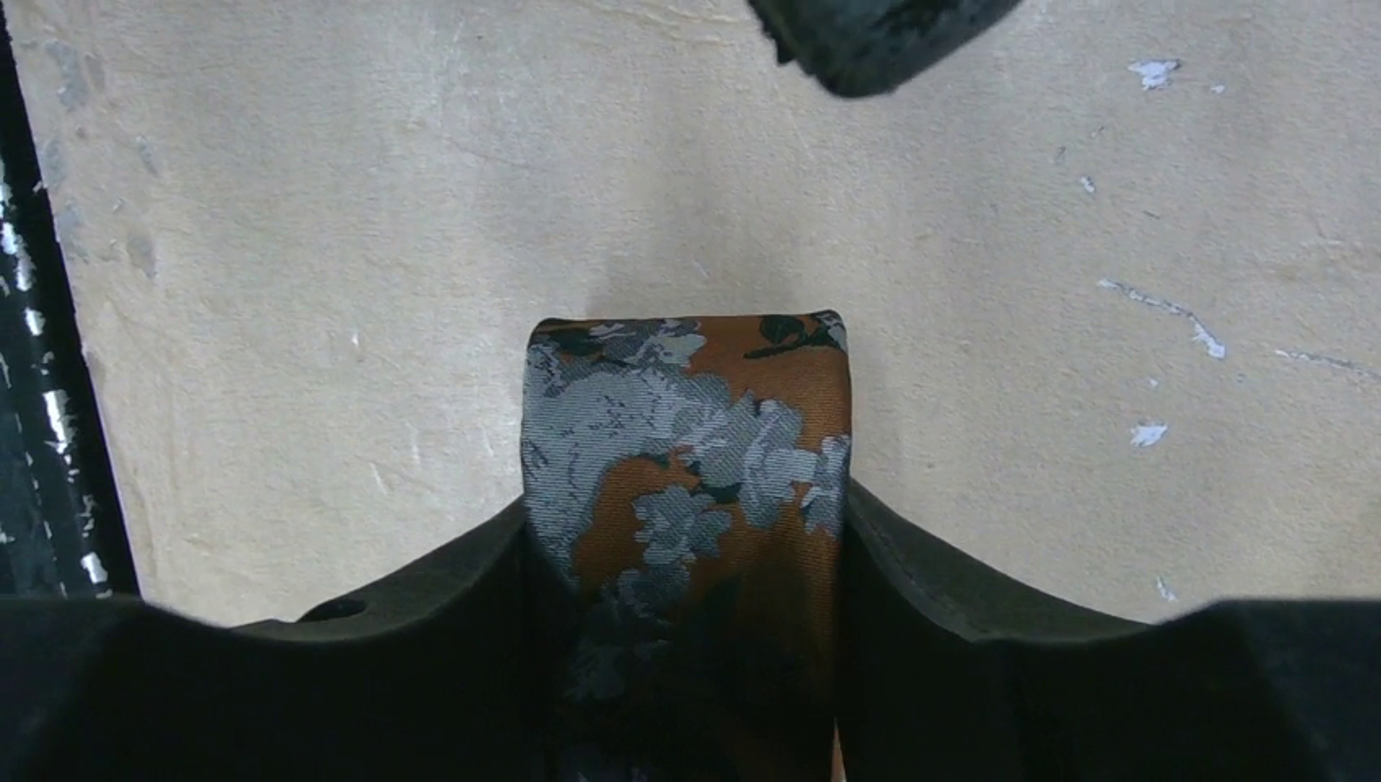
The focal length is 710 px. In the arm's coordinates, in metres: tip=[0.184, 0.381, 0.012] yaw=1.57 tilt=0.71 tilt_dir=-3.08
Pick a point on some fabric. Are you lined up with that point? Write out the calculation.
Fabric: at (688, 440)
Spot straight below the gripper: (696, 475)
Error right in the picture: about 0.002 m
Error up in the picture: about 0.018 m
Picture right, in the arm's axes = (cos(yaw), sin(yaw)) = (cos(1.57), sin(1.57)) = (0.001, 1.000)
Picture up, in the arm's axes = (-sin(yaw), cos(yaw)) = (-1.000, 0.001)
Move = error right * picture right + error up * picture up = 0.002 * (0.001, 1.000) + 0.018 * (-1.000, 0.001) = (-0.018, 0.002) m
Goal = tip + move = (0.184, 0.381) + (-0.018, 0.002) = (0.166, 0.383) m
Distance to move = sqrt((-0.018)^2 + 0.002^2) = 0.018 m
Lined up (within 0.02 m)? 0.018 < 0.02, so yes
